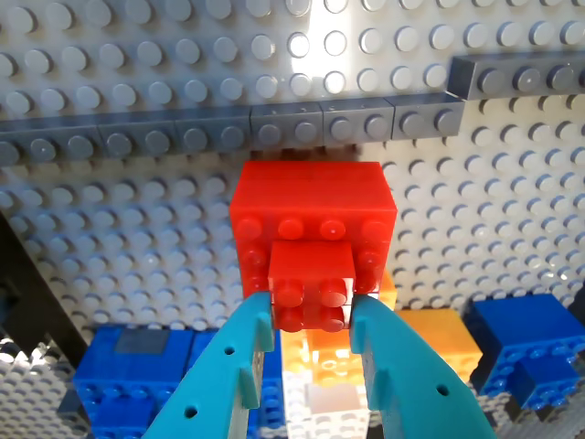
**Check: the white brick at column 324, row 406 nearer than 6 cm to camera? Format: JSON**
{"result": false}

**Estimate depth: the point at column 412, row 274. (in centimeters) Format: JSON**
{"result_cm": 10.5}

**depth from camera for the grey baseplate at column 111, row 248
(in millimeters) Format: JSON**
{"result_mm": 90}

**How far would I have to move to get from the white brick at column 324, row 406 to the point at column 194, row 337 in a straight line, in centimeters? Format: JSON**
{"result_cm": 4.8}

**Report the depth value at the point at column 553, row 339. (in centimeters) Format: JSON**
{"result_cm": 9.8}

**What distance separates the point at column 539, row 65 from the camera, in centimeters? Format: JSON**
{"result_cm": 6.3}

